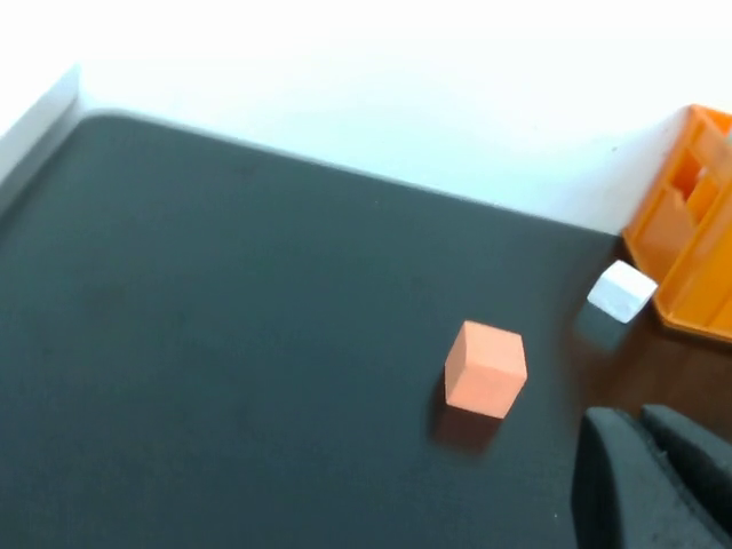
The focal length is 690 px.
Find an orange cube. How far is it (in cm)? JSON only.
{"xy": [485, 368], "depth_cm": 38.9}
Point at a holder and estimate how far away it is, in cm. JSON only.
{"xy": [698, 228], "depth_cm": 52.2}
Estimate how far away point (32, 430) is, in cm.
32.2
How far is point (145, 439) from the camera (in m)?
0.34
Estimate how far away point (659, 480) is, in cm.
8.7
